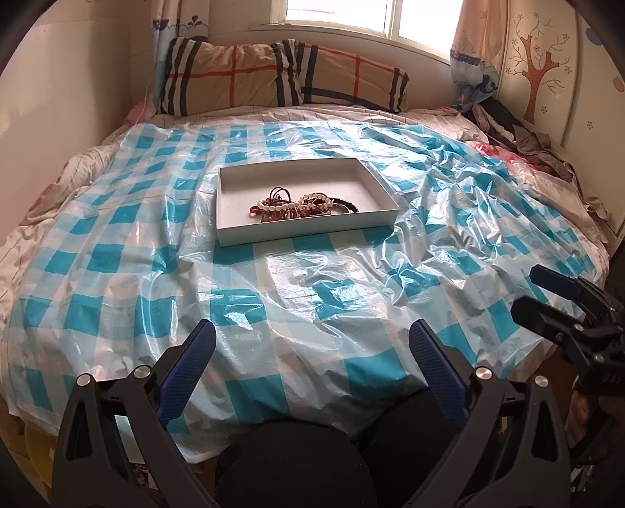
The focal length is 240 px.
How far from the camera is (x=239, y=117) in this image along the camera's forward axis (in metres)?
0.805

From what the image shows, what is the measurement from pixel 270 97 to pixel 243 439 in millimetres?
1090

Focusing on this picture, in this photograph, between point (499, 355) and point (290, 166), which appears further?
point (290, 166)

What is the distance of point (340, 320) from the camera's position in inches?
9.48

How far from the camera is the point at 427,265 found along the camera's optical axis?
32.8 centimetres

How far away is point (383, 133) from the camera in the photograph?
720mm

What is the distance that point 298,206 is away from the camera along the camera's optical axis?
0.375m

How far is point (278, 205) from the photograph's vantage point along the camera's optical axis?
37.5 cm

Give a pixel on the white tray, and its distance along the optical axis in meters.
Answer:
(385, 195), 0.414 meters

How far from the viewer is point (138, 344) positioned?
19.2cm

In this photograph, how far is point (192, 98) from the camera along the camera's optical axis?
0.770 metres

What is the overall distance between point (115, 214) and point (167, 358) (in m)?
0.420

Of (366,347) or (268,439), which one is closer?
(268,439)

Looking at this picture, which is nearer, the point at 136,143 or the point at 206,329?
the point at 206,329

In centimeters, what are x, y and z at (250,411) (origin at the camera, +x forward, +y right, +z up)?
(17.2, -5.2, -13.5)

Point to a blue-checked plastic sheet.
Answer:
(116,257)

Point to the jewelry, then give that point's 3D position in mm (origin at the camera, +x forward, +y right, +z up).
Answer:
(300, 205), at (380, -16, 78)

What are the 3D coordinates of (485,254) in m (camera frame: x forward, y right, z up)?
(0.334, 0.298, 0.000)

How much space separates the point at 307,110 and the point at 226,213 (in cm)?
71.3

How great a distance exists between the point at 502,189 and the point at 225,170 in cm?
69.4
